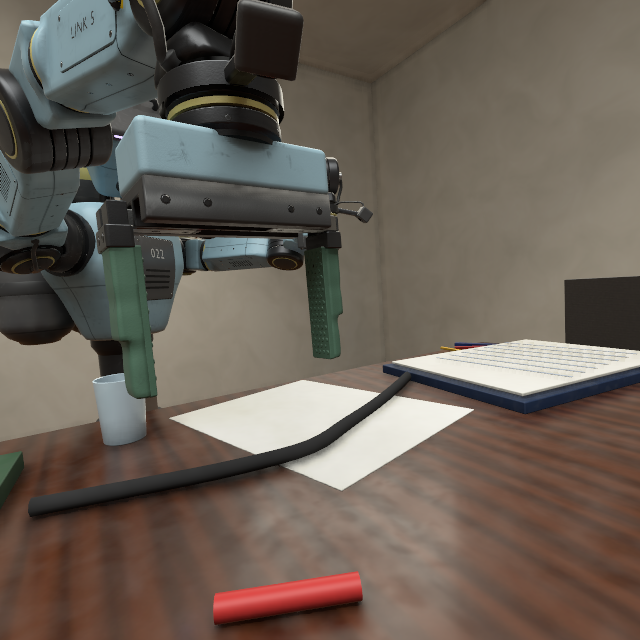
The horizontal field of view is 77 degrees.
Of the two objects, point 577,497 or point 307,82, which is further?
point 307,82

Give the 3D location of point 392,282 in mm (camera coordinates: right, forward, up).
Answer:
(836, 4592, 432)

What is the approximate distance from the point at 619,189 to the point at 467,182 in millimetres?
1231

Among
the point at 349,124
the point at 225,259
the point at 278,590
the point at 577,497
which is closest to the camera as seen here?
the point at 278,590

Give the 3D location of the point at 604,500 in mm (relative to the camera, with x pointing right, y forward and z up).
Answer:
(245, 344, -156)

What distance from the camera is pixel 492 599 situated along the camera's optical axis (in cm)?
24.6

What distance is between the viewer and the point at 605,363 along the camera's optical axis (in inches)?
28.39

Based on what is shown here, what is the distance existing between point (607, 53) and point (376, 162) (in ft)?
7.66

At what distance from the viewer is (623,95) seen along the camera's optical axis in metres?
2.60

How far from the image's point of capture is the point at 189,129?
0.637 feet

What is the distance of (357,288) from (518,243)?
177.2 cm

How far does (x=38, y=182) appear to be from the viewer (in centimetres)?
46.4

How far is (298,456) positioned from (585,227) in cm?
320.1

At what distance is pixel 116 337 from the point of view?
0.19 metres

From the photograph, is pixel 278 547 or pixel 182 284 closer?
pixel 278 547

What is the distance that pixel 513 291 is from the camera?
11.066 feet

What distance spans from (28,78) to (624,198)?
330.5 cm

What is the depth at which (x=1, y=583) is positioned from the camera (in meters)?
0.29

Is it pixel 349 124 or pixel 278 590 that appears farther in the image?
pixel 349 124

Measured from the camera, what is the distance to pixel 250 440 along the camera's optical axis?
20.92 inches

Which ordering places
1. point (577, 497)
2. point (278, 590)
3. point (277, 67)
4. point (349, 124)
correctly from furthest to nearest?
point (349, 124) → point (577, 497) → point (278, 590) → point (277, 67)

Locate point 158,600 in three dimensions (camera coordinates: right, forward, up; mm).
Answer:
(-107, 263, -186)

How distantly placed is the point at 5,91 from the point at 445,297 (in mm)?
3931
